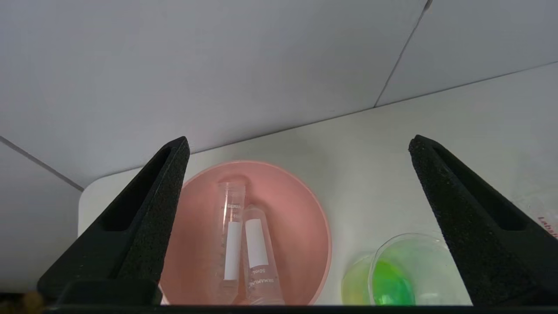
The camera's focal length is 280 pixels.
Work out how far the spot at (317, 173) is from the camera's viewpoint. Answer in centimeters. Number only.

35.3

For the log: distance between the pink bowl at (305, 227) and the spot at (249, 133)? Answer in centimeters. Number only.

14.6

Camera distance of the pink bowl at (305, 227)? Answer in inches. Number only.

10.7

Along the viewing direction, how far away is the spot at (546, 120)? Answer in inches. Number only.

15.8

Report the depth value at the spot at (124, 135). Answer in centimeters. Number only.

28.6

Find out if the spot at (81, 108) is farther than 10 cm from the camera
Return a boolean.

True

